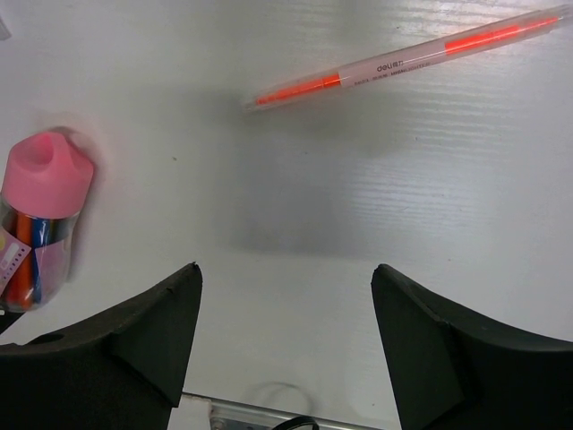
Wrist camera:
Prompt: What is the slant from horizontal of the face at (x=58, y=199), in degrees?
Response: 50

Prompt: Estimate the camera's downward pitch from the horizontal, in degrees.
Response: 59

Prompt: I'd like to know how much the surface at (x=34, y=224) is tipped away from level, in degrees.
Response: 23

